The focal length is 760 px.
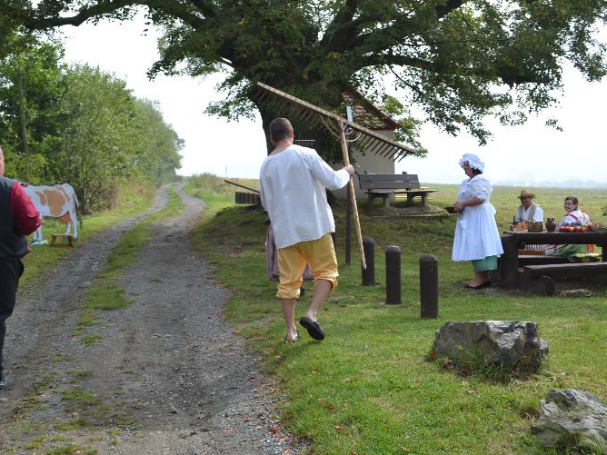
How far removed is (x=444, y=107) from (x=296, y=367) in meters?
16.7

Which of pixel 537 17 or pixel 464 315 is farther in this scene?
pixel 537 17

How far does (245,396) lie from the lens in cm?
699

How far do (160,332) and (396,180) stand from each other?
17.8m

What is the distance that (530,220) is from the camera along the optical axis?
15.2 metres

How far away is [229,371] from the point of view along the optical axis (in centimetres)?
791

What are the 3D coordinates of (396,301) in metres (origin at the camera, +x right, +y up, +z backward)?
(1.40, -1.12, -11.41)

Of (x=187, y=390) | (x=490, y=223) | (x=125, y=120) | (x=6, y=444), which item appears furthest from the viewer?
(x=125, y=120)

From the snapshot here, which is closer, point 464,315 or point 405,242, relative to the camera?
point 464,315

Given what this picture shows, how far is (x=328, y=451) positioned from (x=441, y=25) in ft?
58.6

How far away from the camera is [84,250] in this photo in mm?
21772

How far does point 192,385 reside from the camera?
748cm

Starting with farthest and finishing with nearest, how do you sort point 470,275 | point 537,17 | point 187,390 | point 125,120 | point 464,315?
point 125,120 → point 537,17 → point 470,275 → point 464,315 → point 187,390

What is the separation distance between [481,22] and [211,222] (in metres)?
12.0

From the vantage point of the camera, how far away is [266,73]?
73.4 feet

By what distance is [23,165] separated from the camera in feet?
94.8

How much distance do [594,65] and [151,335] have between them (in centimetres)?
1827

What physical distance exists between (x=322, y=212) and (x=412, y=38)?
15.1 metres

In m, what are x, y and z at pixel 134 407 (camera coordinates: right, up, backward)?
(-1.49, -1.59, -6.74)

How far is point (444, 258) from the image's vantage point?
62.6ft

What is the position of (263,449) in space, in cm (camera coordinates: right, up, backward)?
(-29, -165, -567)

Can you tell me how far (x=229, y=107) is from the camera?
30.6 m

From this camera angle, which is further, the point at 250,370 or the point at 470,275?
the point at 470,275
